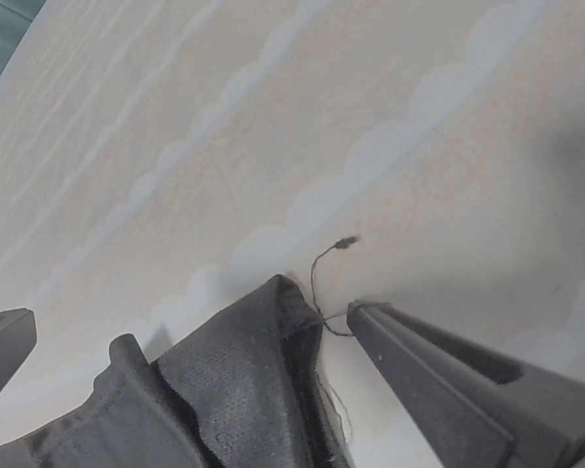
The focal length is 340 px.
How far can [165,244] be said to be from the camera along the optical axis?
16.3 centimetres

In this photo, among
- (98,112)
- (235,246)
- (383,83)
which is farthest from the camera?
(98,112)

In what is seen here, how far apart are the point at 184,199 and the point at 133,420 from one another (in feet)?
0.357

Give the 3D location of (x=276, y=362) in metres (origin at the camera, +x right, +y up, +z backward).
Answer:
(-0.004, -0.042, -0.113)

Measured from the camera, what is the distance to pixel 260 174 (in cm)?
14.1

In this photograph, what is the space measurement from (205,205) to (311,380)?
0.285 feet

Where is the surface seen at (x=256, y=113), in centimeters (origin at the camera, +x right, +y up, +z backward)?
(-1.5, 5.4, -14.8)

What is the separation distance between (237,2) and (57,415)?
294mm

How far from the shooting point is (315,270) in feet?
0.402

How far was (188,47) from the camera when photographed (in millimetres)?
187

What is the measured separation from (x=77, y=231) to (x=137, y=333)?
0.108m

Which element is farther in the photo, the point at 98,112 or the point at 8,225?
the point at 8,225

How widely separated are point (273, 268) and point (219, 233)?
0.032 meters

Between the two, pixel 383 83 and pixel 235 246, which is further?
pixel 235 246

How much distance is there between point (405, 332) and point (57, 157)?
1.079 feet

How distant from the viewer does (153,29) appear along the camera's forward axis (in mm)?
218

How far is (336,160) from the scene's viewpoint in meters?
0.125

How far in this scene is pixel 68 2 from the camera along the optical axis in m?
0.475

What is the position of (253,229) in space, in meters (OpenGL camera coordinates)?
(-0.016, 0.002, -0.138)

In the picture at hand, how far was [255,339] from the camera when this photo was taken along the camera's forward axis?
0.117 metres

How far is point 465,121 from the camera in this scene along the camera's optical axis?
10.4 centimetres

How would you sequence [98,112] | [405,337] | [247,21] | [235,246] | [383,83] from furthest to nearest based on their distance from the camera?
[98,112] > [247,21] > [235,246] > [383,83] > [405,337]

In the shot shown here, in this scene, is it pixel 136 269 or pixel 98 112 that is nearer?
pixel 136 269
